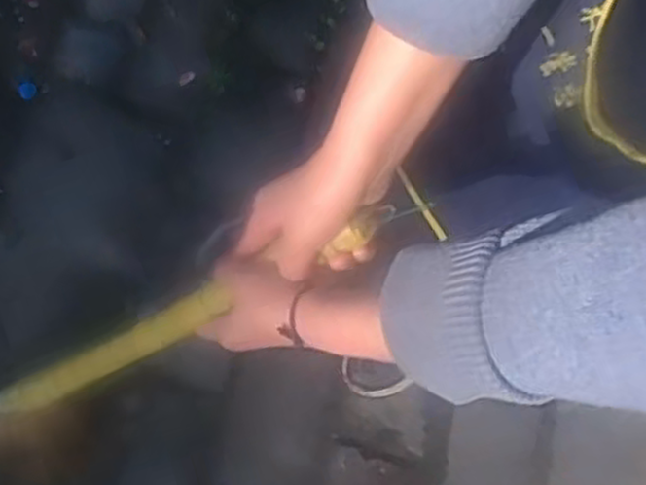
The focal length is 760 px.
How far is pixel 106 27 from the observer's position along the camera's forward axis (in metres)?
1.405

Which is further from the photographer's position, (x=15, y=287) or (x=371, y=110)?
(x=15, y=287)

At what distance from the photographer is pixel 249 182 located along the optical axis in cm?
130.7

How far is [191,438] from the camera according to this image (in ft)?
3.687

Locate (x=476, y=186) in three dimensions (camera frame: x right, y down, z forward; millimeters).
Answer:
(140, -52, 779)

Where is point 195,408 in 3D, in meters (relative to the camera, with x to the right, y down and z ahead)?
(-0.196, 0.253, 1.131)

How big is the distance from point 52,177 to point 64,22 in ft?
1.059

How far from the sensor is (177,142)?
133.4cm

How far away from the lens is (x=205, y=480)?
3.660 feet

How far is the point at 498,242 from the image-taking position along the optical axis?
1.484 feet

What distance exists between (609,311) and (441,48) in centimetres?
17.7

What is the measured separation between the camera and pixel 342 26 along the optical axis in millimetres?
1452

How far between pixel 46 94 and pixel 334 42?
20.84 inches

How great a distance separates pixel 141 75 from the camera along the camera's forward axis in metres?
1.389

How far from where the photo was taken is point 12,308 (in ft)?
3.769

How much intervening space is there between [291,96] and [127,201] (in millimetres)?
354

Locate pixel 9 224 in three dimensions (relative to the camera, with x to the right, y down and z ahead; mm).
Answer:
(-531, -32, 1217)

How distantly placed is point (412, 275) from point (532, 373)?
9.1cm

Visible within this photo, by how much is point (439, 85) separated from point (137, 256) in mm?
816
